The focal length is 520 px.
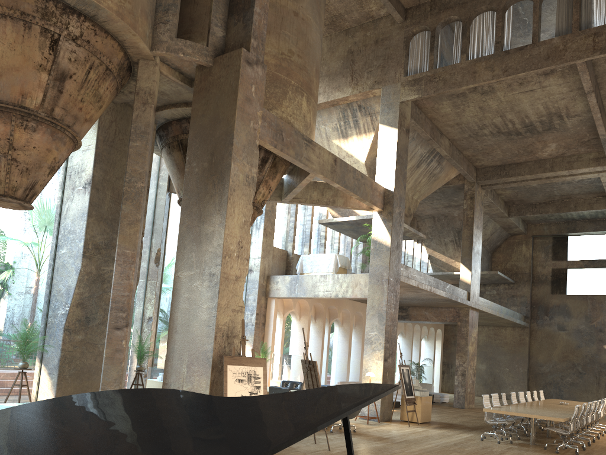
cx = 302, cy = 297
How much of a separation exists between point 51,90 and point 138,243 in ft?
8.41

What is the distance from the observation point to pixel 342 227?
1858 cm

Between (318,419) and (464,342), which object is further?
(464,342)

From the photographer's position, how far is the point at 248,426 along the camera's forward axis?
135 centimetres

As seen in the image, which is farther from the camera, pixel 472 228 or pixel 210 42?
pixel 472 228

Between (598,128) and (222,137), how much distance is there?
12.2 meters

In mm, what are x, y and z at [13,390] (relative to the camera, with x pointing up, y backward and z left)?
(-6375, -35991, 20047)

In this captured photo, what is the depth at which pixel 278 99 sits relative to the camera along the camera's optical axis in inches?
426

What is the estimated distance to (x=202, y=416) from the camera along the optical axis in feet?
4.84

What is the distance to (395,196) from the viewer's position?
1427 centimetres

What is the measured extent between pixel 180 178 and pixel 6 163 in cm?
412

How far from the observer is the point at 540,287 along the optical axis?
2747 cm

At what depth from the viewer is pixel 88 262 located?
10054mm

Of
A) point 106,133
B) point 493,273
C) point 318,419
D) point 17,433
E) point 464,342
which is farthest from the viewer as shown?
point 493,273

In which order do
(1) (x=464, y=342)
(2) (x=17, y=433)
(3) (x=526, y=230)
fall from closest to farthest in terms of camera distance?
(2) (x=17, y=433), (1) (x=464, y=342), (3) (x=526, y=230)

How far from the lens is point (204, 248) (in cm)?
832

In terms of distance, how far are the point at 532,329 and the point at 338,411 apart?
28.7 m

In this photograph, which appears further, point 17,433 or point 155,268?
point 155,268

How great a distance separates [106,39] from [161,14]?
3.53ft

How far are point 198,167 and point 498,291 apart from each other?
76.7ft

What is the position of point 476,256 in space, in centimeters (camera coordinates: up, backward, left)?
(164, -2055, -684)

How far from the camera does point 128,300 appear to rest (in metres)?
8.36

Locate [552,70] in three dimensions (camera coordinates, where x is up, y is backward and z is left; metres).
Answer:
(5.85, -13.38, -6.42)
